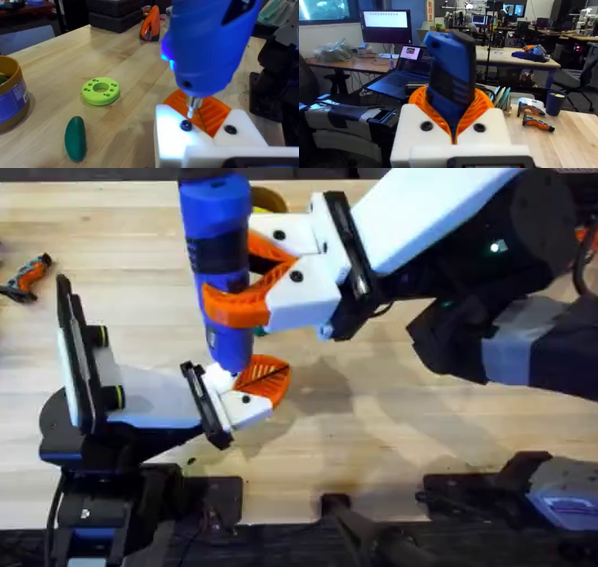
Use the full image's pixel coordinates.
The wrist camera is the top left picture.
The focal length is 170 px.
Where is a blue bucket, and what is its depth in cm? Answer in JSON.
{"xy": [10, 100], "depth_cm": 29.3}
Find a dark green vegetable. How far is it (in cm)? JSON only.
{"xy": [75, 137], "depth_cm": 28.7}
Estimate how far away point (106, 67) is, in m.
0.516
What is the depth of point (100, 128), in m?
0.340
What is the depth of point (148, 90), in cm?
44.6
